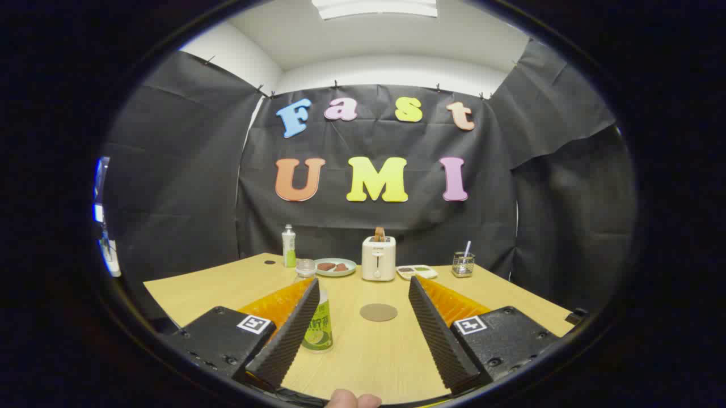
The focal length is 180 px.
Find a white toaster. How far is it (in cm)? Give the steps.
Pixel: (378, 258)
Edge pixels: (362, 258), (395, 258)
Size in pixels = 395 - 362 = 33 px
Real size ~ 11.7 cm
Distance = focal length * real size / size in pixels = 180 * 11.7 / 33 = 63.8 cm
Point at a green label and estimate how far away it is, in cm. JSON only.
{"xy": [319, 326], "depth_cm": 19.8}
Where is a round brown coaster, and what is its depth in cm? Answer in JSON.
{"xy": [378, 312], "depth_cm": 37.0}
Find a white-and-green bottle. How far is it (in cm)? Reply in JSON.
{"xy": [289, 246], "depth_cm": 70.6}
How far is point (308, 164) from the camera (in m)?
1.01
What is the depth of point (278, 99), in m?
1.05
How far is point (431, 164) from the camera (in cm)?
98.1
